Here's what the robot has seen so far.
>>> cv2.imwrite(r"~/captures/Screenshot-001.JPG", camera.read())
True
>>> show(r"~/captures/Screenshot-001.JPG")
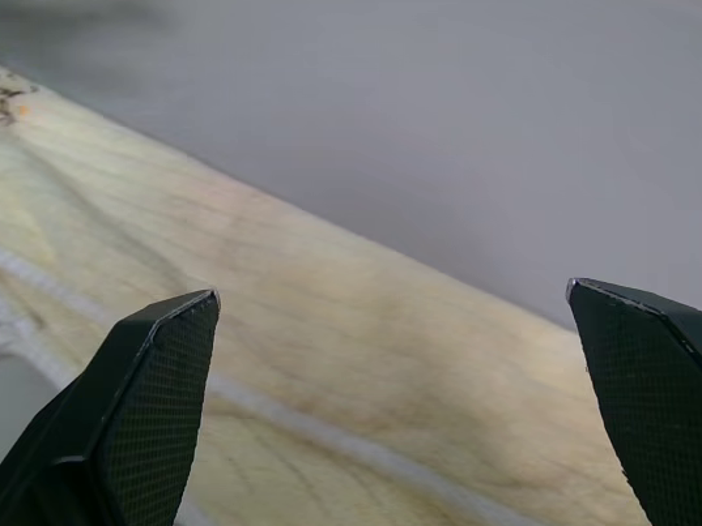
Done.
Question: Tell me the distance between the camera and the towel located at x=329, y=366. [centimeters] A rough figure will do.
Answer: 20 centimeters

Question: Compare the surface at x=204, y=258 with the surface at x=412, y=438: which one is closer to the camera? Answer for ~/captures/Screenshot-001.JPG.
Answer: The surface at x=412, y=438

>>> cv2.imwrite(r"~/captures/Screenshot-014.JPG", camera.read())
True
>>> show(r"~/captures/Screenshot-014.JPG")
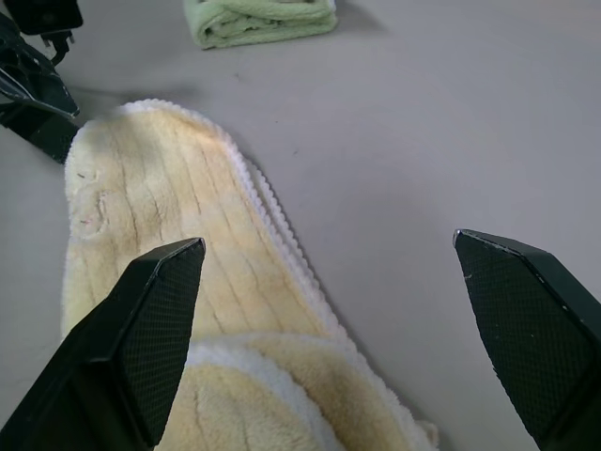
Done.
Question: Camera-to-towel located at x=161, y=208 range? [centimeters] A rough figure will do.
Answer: 21 centimeters

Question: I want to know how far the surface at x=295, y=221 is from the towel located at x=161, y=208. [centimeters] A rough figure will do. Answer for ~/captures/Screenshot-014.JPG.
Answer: 8 centimeters

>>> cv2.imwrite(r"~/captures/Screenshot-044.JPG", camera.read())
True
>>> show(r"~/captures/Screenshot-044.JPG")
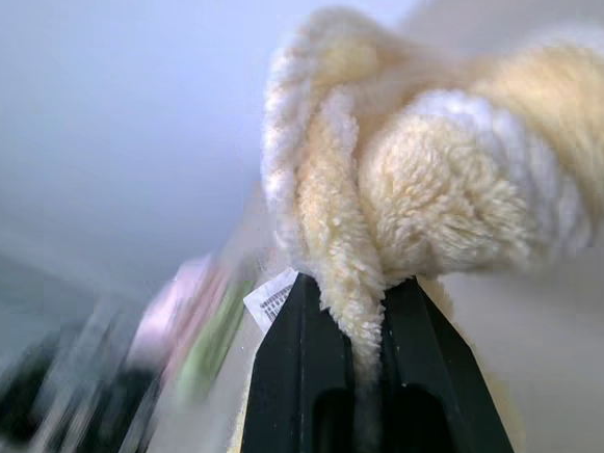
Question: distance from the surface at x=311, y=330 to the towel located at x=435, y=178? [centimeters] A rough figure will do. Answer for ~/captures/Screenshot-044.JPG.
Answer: 3 centimeters

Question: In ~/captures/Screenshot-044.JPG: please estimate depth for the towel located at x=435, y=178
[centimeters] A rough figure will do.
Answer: 6 centimeters

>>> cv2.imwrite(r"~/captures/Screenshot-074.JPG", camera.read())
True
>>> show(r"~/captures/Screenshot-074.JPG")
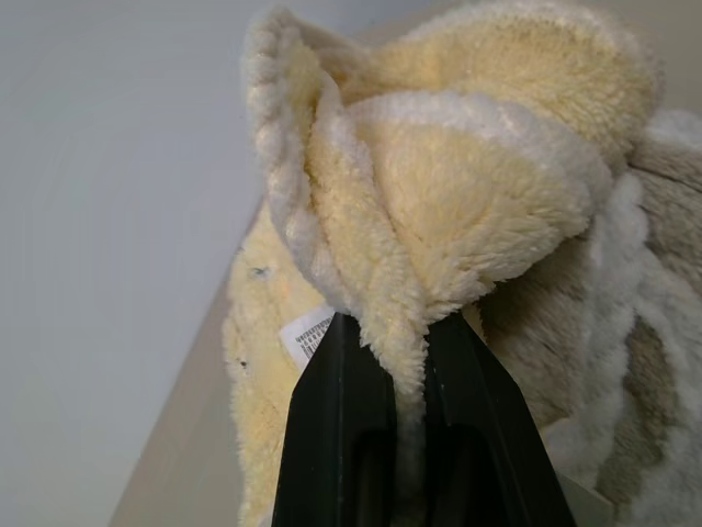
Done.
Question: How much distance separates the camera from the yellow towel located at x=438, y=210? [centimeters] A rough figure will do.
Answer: 7 centimeters

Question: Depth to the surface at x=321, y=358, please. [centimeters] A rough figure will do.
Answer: 7 centimeters

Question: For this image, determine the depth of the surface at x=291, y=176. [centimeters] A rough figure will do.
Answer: 8 centimeters

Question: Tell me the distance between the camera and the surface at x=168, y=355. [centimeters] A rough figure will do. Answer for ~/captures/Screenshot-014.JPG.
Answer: 8 centimeters

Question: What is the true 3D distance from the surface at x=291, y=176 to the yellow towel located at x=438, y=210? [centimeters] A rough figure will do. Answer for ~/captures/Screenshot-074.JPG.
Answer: 3 centimeters

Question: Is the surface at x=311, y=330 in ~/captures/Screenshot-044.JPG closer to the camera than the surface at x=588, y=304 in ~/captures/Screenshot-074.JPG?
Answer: Yes

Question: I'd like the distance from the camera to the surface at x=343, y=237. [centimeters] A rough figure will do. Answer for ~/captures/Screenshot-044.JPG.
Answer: 6 centimeters

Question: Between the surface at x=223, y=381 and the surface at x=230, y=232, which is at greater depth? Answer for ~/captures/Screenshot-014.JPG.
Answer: The surface at x=230, y=232

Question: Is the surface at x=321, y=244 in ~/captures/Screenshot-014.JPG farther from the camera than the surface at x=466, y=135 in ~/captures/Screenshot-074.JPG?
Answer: Yes

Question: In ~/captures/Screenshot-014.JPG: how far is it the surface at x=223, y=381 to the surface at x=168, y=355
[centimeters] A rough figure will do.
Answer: 8 centimeters

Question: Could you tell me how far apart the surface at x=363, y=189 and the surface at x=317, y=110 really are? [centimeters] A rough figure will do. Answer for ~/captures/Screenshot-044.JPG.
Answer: 2 centimeters

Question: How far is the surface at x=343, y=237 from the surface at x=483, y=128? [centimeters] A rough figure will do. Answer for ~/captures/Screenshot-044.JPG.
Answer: 3 centimeters

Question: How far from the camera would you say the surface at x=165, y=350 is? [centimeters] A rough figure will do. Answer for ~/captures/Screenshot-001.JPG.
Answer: 8 centimeters

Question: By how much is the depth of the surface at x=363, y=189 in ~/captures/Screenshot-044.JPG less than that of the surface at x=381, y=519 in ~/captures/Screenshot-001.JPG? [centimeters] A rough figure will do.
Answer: 10 centimeters

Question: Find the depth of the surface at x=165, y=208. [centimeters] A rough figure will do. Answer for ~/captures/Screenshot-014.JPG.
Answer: 21 centimeters

